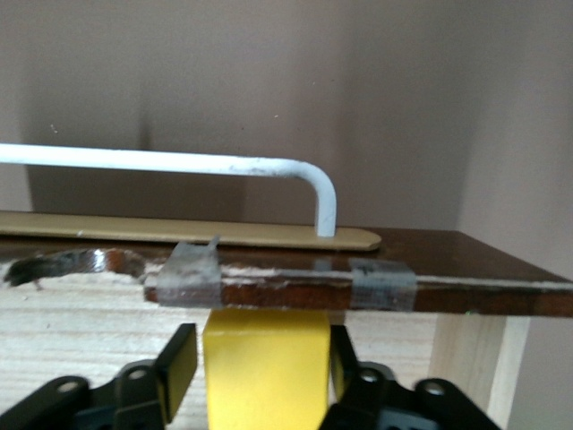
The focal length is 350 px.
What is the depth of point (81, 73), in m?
0.263
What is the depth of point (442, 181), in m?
0.292
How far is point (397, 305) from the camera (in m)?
0.110
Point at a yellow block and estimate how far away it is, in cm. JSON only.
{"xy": [265, 356], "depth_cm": 12.6}
